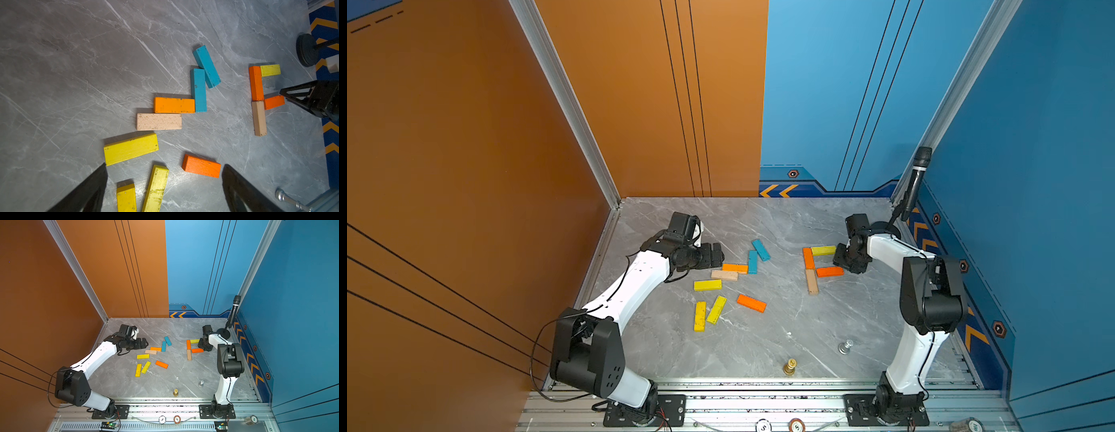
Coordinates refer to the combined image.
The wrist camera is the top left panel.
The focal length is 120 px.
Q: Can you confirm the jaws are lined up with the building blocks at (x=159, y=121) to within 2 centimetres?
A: No.
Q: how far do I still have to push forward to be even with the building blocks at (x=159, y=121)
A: Looks like 12.2 centimetres.
